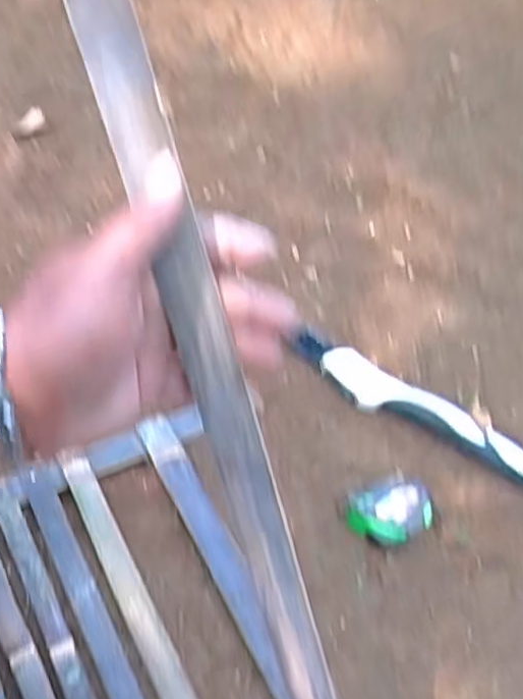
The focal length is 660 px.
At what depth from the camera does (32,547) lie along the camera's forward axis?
598mm

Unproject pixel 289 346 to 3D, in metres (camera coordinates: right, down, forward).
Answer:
(0.028, 0.004, 0.806)

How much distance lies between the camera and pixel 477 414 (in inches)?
31.16

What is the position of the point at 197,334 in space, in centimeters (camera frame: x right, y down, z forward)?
(-3.2, -0.5, 32.8)

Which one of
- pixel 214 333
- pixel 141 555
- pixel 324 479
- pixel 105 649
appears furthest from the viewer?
pixel 324 479

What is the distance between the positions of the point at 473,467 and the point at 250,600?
31.0 cm

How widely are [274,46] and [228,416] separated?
101.7 centimetres

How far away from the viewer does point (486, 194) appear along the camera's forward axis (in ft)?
3.392

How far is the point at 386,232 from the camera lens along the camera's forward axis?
965mm

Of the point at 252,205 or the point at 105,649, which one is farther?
the point at 252,205

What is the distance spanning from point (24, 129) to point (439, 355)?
2.088ft

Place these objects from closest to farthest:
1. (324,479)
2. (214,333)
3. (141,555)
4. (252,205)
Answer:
(214,333), (141,555), (324,479), (252,205)

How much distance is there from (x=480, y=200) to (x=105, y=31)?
2.655 feet

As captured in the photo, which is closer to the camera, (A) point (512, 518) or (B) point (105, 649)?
(B) point (105, 649)

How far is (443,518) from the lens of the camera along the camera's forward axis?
717 millimetres

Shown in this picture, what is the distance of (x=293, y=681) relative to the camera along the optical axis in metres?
0.364

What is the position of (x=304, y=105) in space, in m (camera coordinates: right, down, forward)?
(0.050, -0.332, 1.069)

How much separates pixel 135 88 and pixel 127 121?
13 mm

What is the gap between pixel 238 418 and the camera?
339 millimetres

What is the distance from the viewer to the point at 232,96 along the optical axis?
110.0 centimetres

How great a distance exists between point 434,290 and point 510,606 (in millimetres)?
410

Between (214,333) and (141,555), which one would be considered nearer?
(214,333)

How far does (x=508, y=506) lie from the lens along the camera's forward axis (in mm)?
745
